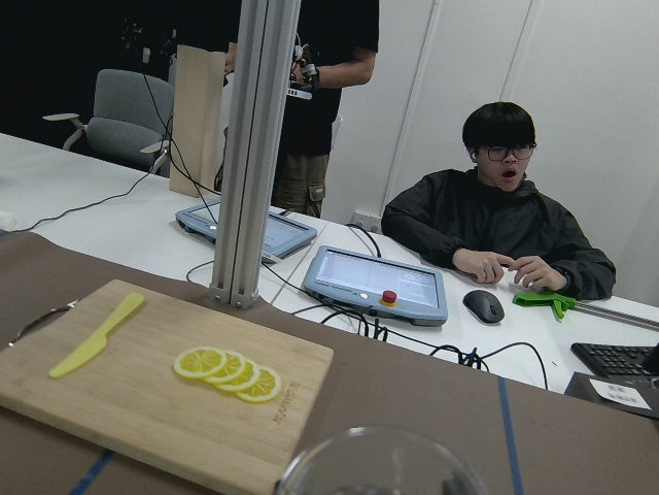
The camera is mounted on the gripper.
In camera coordinates, the surface at (472, 329) has a depth of ninety-eight centimetres.
Of the surface at (434, 191) and the surface at (207, 321), the camera is farther from the surface at (434, 191).
The surface at (628, 103) is farther from the camera than the surface at (56, 434) by one hundred seventy-eight centimetres.
Along the camera's viewing axis, the surface at (185, 359) is fifty-five centimetres out.
distance from the surface at (207, 321) to the surface at (185, 359) is roughly nine centimetres
Along the camera's viewing axis, the surface at (397, 152) is two hundred forty-nine centimetres out.
Between the surface at (434, 191) and the surface at (628, 103), the distance is one hundred forty centimetres.
